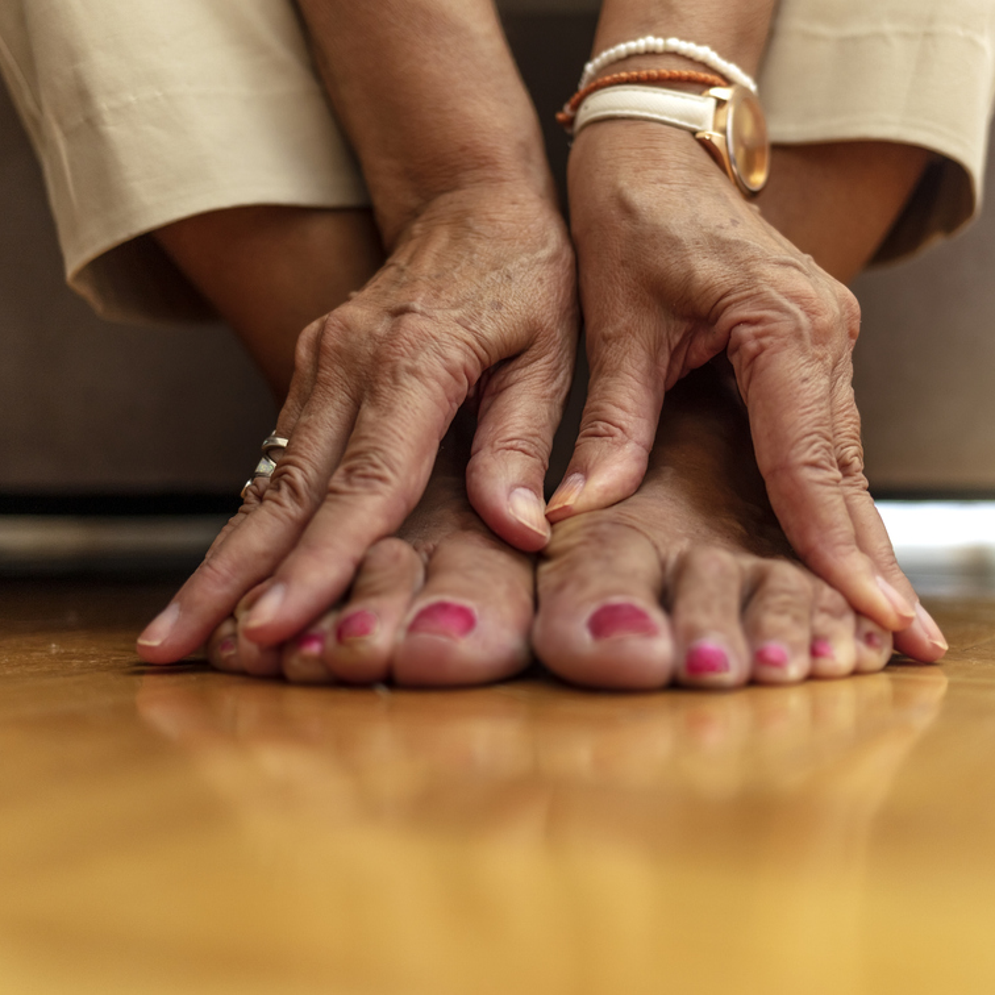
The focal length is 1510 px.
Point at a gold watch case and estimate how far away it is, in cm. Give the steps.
Position in the image: (739, 137)
Opposite edges: (727, 87), (752, 195)
Apparent size = √((752 − 727)² + (195 − 87)²) = 111 px
True size ≈ 3.4 cm
Depth = focal length × true size / apparent size = 1510 × 3.4 / 111 = 46.3 cm
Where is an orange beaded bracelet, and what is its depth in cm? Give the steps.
Position in the image: (632, 78)
Opposite edges: (557, 113), (716, 75)
Apparent size = √((716 − 557)² + (113 − 75)²) = 163 px
True size ≈ 5.2 cm
Depth = focal length × true size / apparent size = 1510 × 5.2 / 163 = 48.2 cm
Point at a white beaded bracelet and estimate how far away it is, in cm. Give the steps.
Position in the image: (667, 50)
Opposite edges: (587, 63), (750, 75)
Apparent size = √((750 − 587)² + (75 − 63)²) = 163 px
True size ≈ 5.0 cm
Depth = focal length × true size / apparent size = 1510 × 5.0 / 163 = 46.3 cm
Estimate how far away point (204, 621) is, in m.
0.37
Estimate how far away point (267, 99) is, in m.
0.49
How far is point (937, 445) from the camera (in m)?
0.67
